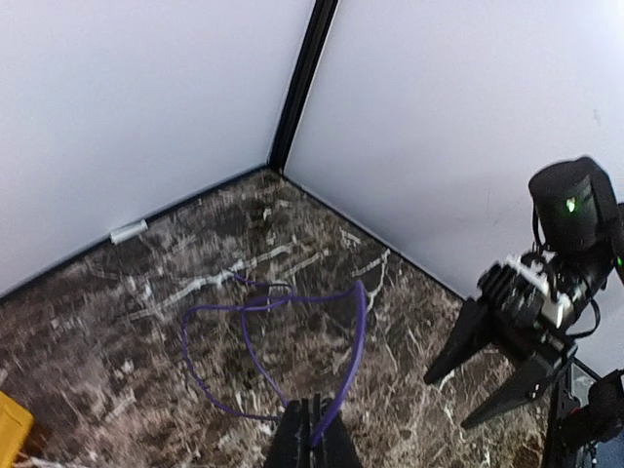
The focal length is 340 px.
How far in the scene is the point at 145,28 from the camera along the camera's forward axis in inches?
12.36

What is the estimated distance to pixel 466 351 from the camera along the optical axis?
250mm

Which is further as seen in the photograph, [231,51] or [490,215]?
[490,215]

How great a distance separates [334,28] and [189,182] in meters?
0.40

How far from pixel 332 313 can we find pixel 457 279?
0.32 metres

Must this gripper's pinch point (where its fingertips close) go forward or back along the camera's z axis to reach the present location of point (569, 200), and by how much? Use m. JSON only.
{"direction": "forward", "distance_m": 0.103}

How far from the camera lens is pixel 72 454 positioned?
22.2 cm

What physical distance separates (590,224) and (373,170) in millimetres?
464

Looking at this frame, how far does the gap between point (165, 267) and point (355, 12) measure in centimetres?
54.0

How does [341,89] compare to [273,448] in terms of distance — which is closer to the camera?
[273,448]

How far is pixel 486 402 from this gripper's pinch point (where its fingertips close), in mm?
189

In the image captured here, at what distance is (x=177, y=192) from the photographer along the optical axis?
0.55 metres

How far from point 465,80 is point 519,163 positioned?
0.16 m

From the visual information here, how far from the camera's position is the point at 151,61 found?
13.90 inches

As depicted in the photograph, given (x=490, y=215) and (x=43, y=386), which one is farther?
(x=490, y=215)

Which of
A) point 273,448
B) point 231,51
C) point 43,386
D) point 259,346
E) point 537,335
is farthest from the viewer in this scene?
point 231,51

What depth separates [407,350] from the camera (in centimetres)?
44.1

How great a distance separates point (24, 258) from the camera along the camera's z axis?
0.34 metres

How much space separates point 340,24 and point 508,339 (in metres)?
0.58

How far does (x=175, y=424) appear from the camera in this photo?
287 millimetres

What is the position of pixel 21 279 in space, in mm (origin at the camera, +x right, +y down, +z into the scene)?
(-386, 60, 342)

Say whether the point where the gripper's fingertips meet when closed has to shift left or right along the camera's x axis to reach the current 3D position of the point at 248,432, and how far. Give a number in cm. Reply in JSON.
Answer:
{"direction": "left", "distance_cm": 6.1}

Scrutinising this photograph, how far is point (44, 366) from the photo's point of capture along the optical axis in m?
0.27

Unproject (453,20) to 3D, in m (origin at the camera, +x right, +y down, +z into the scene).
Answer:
(0.242, -0.347, 0.428)

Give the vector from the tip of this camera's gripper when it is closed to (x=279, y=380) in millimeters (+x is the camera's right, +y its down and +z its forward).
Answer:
(-31, 113, 267)

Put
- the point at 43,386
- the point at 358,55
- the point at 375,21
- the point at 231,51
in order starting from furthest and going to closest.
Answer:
the point at 358,55
the point at 375,21
the point at 231,51
the point at 43,386

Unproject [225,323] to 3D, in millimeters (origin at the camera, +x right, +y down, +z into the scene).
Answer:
(-97, 108, 396)
